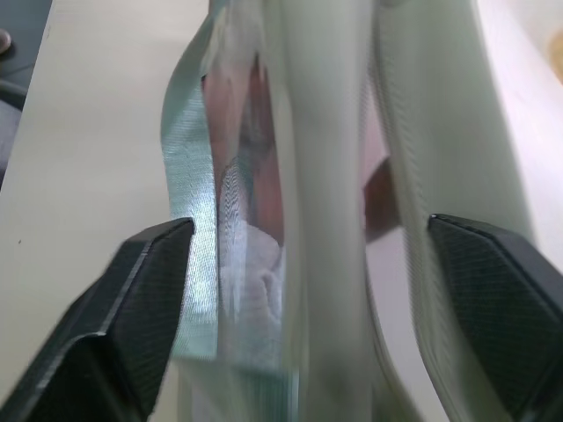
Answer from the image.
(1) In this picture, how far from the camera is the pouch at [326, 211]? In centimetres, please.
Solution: About 8.2 cm
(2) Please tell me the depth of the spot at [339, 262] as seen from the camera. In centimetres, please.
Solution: About 8.2 cm
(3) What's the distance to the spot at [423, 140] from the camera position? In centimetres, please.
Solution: About 9.9 cm
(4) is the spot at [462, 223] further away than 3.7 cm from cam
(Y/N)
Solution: Y
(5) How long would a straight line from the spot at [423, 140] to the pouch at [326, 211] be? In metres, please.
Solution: About 0.040 m
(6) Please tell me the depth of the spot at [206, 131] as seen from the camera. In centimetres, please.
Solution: About 15.8 cm
